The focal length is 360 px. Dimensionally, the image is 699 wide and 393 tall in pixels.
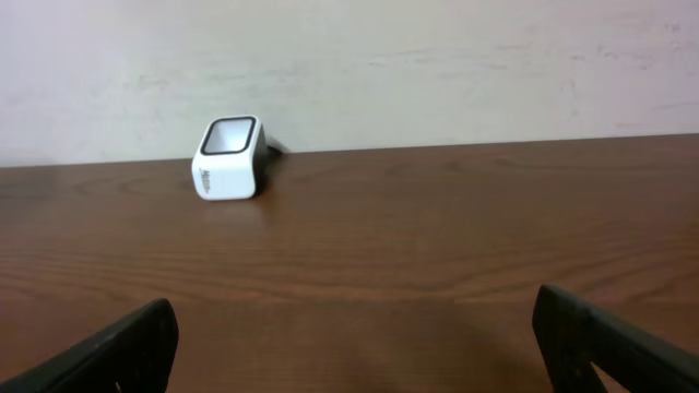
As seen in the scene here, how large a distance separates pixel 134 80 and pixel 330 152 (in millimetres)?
348

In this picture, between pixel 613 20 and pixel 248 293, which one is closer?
pixel 248 293

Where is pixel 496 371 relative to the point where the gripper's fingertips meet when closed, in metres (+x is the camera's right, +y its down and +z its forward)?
(0.108, 0.093, 0.159)

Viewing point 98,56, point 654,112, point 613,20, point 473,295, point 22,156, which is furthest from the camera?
point 22,156

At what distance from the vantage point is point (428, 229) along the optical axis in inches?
15.88

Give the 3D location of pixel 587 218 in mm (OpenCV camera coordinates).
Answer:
(268, 27, 391)

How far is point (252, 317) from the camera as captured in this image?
0.318 m

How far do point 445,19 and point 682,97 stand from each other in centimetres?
36.3

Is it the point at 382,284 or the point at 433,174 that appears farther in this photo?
the point at 433,174

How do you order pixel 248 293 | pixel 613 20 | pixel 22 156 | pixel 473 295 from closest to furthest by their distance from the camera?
pixel 473 295
pixel 248 293
pixel 613 20
pixel 22 156

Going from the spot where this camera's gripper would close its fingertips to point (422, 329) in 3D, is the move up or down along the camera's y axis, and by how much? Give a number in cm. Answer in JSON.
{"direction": "down", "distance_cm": 7.5}

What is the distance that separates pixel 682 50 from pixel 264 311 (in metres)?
0.631

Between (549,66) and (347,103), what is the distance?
300 millimetres

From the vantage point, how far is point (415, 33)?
505mm

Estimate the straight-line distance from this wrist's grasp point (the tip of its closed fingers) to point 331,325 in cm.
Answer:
22.1

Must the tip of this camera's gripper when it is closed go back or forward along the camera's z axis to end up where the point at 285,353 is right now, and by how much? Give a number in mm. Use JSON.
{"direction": "forward", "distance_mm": 188}

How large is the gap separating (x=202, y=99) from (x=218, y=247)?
0.299 m

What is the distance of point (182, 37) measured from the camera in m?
0.544

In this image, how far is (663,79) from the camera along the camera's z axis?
498 millimetres

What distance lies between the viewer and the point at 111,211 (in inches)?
20.06

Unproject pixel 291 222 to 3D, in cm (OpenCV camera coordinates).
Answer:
(-6.9, 3.4, 44.3)

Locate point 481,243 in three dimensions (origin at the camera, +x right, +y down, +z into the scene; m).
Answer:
(0.143, 0.052, 0.374)

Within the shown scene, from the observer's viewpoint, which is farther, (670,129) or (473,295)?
(670,129)

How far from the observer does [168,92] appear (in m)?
0.592

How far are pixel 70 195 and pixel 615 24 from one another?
84.4 cm

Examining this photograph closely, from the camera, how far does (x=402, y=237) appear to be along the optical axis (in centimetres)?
39.6

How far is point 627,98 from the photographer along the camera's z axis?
51.6 centimetres
